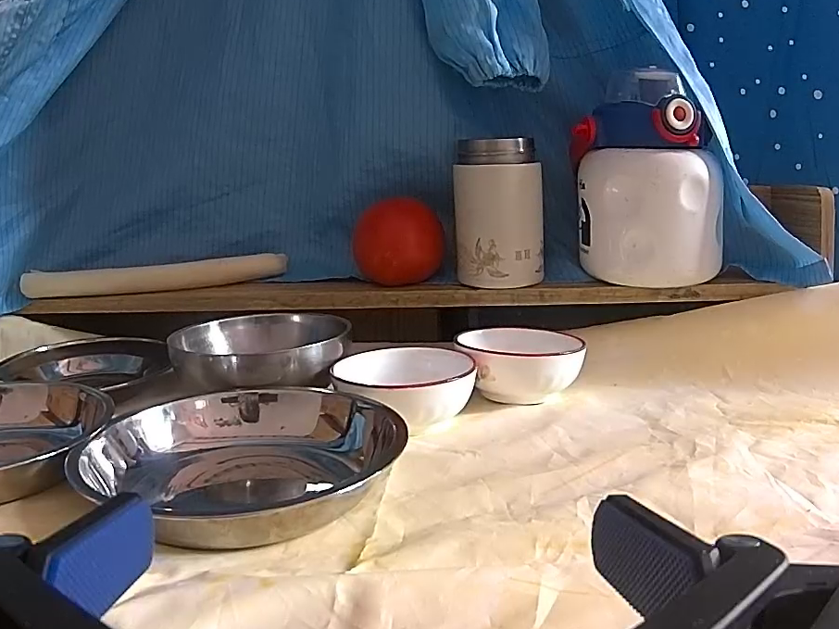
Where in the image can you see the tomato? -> column 399, row 240
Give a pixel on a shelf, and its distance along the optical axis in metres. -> column 365, row 294, 0.517 metres
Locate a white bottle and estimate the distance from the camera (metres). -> column 647, row 196, 0.445 metres
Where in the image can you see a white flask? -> column 499, row 215
